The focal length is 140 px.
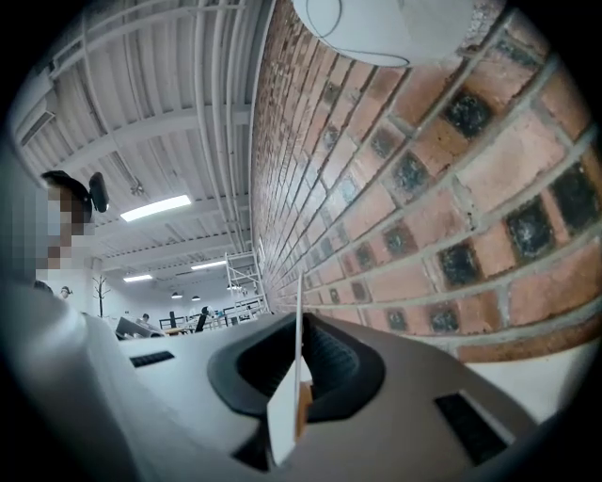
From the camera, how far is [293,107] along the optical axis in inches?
14.12

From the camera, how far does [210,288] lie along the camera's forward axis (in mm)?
4409

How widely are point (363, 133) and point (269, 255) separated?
1173mm

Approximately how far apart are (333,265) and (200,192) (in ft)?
9.26

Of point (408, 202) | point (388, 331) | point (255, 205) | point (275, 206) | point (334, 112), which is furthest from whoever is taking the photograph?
point (255, 205)

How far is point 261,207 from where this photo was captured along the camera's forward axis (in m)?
1.25

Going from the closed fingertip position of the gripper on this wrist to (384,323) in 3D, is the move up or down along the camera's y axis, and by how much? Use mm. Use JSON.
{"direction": "down", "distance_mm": 97}

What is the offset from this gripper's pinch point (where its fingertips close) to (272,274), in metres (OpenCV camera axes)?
(-0.262, 0.284, 1.185)

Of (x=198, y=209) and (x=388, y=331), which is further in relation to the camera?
(x=198, y=209)

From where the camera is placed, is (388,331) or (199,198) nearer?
(388,331)

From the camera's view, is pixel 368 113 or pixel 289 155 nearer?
pixel 368 113

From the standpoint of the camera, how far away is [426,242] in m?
0.14

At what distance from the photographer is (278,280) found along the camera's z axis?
103.9 cm

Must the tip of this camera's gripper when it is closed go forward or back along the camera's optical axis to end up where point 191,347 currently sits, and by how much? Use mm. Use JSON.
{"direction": "back", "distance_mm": 62}

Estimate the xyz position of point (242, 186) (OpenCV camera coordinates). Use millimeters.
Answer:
(-1105, -971, 2469)

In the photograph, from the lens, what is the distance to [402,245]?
168 millimetres

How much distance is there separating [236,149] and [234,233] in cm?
210.5

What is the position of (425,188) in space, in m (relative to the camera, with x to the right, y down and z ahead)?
(0.142, -0.057, 0.125)

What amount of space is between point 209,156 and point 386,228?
1.92 meters

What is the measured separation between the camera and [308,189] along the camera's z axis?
15.12 inches

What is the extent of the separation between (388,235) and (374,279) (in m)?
0.08

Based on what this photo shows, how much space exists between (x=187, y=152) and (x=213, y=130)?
2.219 ft

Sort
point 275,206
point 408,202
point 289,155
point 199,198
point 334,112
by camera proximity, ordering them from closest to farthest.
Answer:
point 408,202
point 334,112
point 289,155
point 275,206
point 199,198

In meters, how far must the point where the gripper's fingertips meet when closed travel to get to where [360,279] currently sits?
0.19

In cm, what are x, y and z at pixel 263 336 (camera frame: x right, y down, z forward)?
(-2.0, 5.4, 6.7)

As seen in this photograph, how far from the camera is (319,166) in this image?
0.31 m

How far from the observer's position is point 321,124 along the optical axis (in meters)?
0.27
